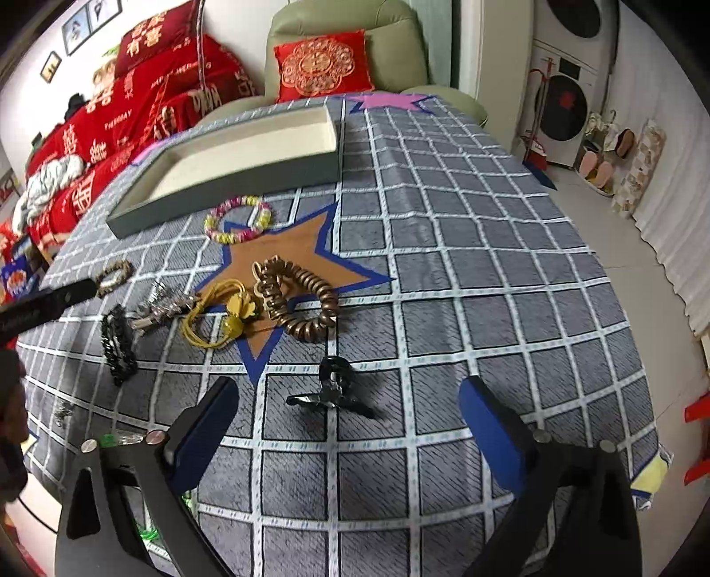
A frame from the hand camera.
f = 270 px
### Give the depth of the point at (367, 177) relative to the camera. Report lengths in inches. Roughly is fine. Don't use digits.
Ten inches.

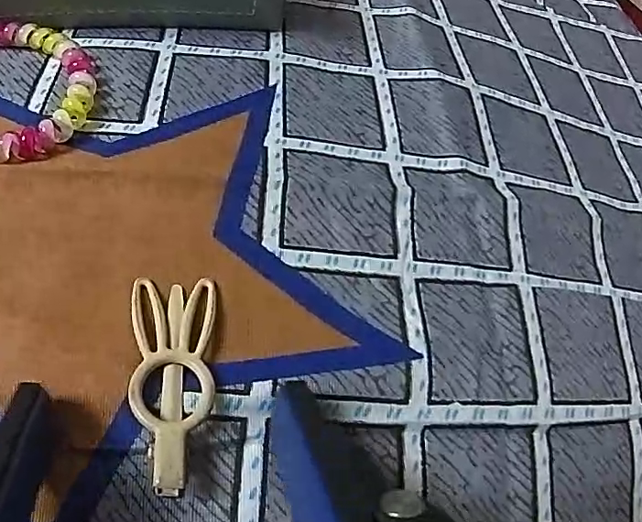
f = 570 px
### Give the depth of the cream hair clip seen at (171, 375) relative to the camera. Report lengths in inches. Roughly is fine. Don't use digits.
Five inches.

